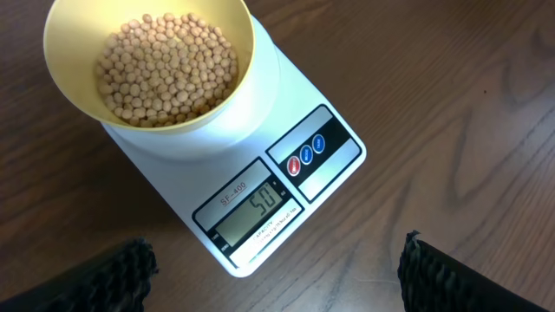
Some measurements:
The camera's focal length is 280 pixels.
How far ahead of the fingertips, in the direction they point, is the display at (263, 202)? 4.3 inches
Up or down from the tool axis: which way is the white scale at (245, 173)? Down
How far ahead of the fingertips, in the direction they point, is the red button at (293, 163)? 5.2 inches
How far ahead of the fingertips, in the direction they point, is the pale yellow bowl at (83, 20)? 4.7 inches
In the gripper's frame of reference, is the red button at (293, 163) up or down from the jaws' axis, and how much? 1.3 inches down
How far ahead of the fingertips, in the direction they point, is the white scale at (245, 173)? 4.7 inches
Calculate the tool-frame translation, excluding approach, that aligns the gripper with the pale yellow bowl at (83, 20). 4.7 inches to the left; 2.8 inches up
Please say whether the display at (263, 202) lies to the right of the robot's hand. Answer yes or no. No
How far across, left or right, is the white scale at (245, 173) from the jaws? 1.0 inches to the left
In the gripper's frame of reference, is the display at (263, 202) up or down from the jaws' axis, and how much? 2.2 inches down
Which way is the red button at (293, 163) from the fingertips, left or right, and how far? 0.4 inches to the right
